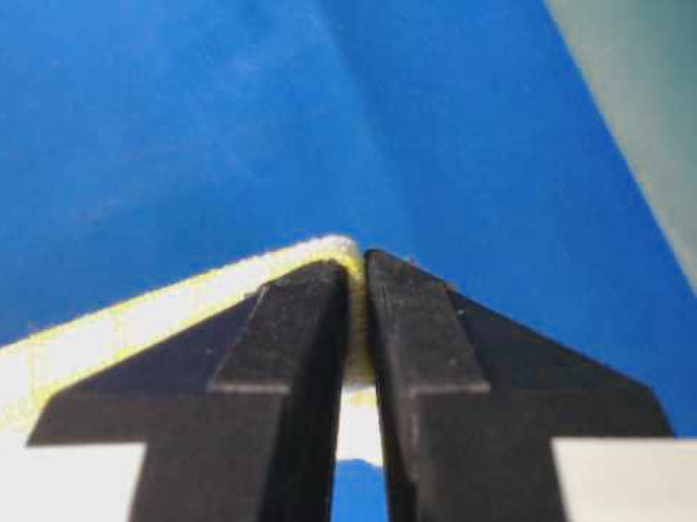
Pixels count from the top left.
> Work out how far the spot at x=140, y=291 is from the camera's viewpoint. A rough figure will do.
Approximately 290 millimetres.
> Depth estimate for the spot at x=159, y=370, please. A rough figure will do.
Approximately 92 millimetres.
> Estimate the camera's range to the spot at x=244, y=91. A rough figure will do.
Approximately 316 millimetres.
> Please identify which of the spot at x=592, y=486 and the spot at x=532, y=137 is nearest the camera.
The spot at x=592, y=486.
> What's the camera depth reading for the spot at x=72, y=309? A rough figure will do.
Approximately 286 millimetres.
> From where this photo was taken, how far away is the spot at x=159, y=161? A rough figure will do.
Approximately 304 millimetres.
